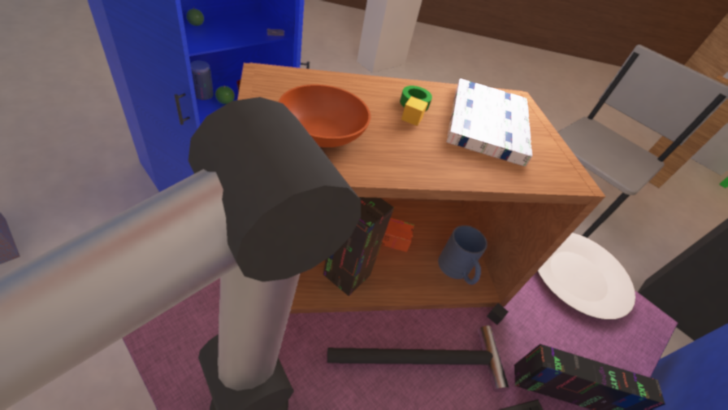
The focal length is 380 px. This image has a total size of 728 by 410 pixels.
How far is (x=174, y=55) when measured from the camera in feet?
3.562

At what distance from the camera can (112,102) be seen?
6.965 feet

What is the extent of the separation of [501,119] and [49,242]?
1721mm

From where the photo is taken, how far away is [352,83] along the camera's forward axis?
2.110 ft

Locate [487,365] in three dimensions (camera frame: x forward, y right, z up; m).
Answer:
(0.684, 0.222, -0.288)

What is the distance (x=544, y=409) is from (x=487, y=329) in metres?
0.157

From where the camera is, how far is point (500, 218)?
2.578 feet

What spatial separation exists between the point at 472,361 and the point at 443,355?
5.6 cm

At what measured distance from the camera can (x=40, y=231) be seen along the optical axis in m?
1.515

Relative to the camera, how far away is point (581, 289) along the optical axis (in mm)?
855

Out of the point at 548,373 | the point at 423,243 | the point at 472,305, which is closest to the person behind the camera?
the point at 548,373

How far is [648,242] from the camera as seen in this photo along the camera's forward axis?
6.988 ft

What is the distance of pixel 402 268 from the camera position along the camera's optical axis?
790 mm

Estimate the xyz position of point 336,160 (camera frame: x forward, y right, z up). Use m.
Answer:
(0.502, -0.036, 0.058)

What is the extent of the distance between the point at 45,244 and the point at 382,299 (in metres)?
1.480

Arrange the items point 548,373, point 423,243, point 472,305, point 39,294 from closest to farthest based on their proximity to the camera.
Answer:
point 39,294
point 548,373
point 472,305
point 423,243

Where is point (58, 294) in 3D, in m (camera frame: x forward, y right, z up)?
(0.196, -0.157, -0.046)

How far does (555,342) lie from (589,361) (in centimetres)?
12.4

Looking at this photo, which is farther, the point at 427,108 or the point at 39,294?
the point at 427,108

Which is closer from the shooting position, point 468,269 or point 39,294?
point 39,294

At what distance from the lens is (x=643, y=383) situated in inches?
24.51

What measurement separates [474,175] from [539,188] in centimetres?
9.7
